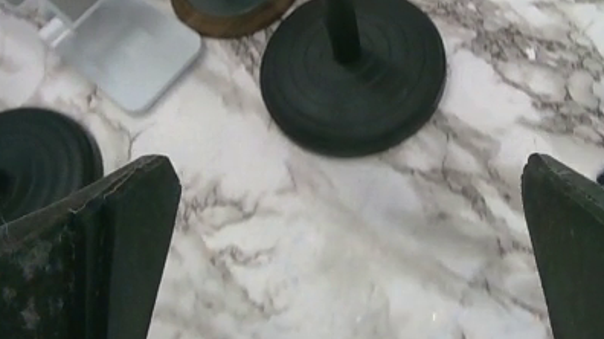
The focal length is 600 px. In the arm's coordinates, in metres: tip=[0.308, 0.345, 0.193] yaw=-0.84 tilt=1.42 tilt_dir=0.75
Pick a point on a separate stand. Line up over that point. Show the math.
Separate stand: pixel (20, 161)
Going straight down, the gripper lands at: (407, 312)
Offset right in the picture ≈ -0.223 m
Offset up in the picture ≈ 0.090 m
Picture right, in the arm's axes = (cos(yaw), sin(yaw)) = (cos(-0.84), sin(-0.84)) = (0.667, -0.745)
Picture up, in the arm's axes = (-sin(yaw), cos(yaw)) = (0.745, 0.667)
Move = offset right × picture right + offset up × picture up = -0.223 × (0.667, -0.745) + 0.090 × (0.745, 0.667) = (-0.082, 0.226) m
New position = tip + move = (0.308, 0.345) + (-0.082, 0.226) = (0.226, 0.571) m
Distance to move = √((-0.082)² + 0.226²) = 0.240 m
Lined up before moving (within 0.02 m)? 0.240 ≥ 0.02, so no
